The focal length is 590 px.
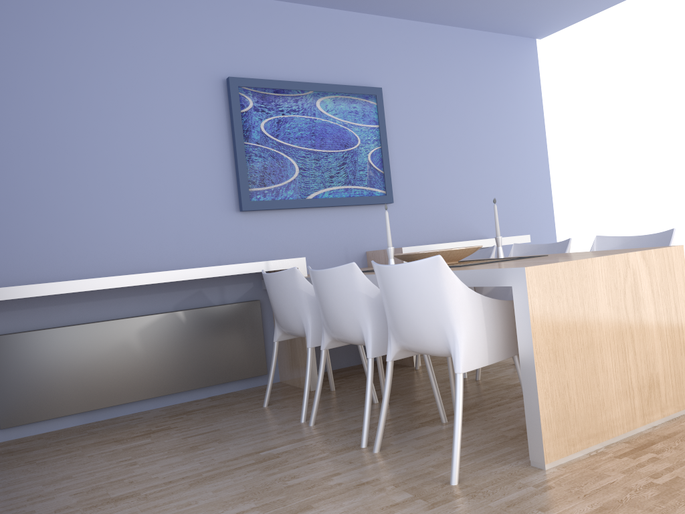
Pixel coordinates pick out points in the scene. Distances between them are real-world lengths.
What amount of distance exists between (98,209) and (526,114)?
12.7 ft

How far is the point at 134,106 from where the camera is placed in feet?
12.2

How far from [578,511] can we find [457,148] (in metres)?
3.74

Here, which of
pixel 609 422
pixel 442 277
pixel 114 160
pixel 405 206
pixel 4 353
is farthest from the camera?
pixel 405 206

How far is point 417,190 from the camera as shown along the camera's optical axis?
190 inches

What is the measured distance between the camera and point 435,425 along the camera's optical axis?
9.00 ft

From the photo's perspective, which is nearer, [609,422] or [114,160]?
[609,422]

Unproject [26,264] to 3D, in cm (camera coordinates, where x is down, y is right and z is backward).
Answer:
(4, -179, -336)

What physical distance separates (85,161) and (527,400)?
9.30 ft

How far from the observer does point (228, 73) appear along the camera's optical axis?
159 inches

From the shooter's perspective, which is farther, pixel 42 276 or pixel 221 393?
pixel 221 393

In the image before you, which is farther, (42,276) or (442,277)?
(42,276)

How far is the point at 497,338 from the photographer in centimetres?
221

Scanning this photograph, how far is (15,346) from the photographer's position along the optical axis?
324 centimetres

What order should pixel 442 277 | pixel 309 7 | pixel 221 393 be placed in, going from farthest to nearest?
pixel 309 7 > pixel 221 393 > pixel 442 277

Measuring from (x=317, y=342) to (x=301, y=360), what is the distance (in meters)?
0.73

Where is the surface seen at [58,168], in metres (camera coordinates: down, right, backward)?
(-0.52, -1.66, -3.47)

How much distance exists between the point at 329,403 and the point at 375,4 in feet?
9.80

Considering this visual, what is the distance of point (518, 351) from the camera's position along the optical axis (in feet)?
7.03

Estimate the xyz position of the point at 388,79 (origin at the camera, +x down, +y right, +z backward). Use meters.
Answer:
(-1.42, 0.37, -4.74)

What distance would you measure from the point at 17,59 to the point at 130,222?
3.61 ft

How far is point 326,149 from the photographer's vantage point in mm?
4330

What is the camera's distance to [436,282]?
6.99ft
